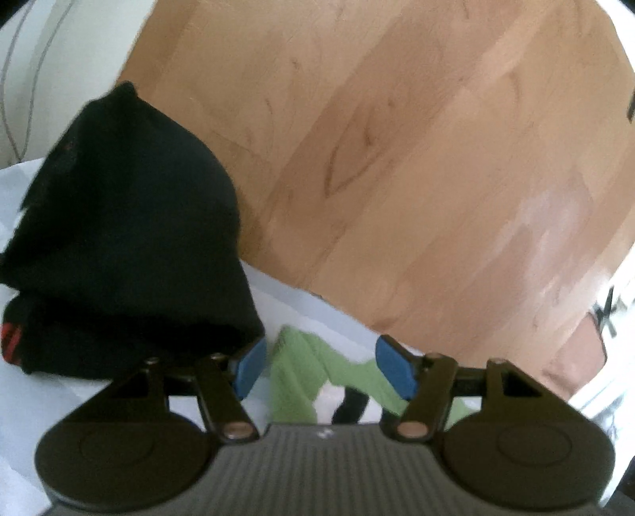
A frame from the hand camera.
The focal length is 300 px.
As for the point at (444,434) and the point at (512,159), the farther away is the point at (512,159).
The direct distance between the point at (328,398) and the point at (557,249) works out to 39 centimeters.
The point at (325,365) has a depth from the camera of 26 centimeters.
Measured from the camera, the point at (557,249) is 35 centimeters away.
